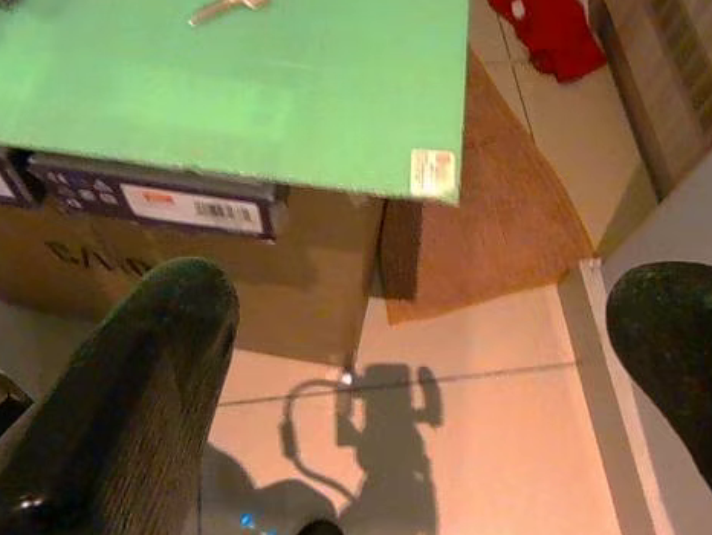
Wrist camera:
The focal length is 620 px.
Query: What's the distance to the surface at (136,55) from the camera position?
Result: 35.0 cm
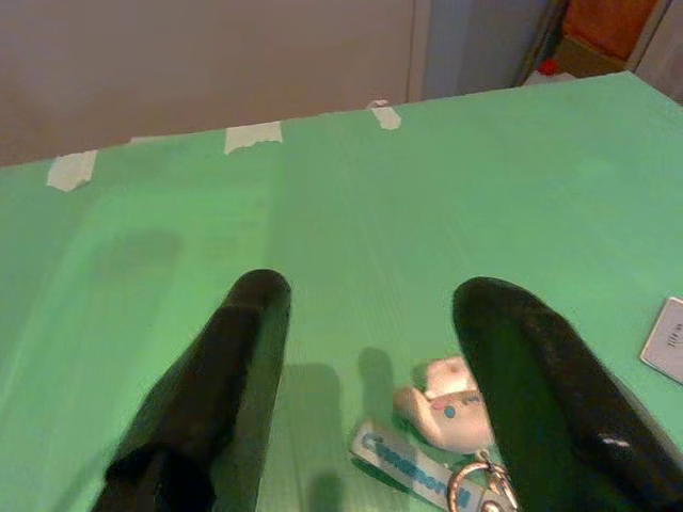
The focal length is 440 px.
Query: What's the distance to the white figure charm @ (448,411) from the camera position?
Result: 18.4 cm
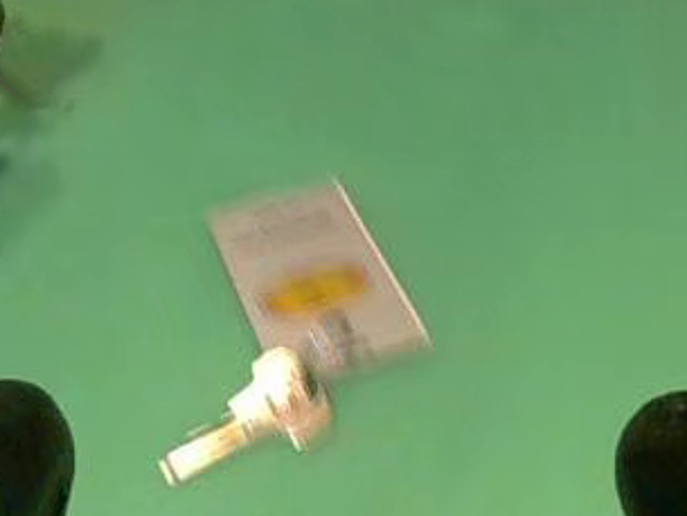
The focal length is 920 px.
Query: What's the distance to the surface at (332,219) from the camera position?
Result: 30.2 cm
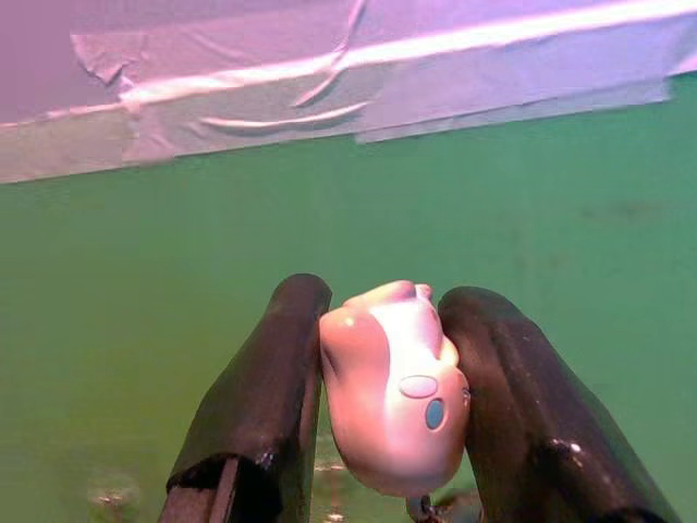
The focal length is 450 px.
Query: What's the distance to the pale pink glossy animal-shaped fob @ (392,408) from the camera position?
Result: 7.0 cm
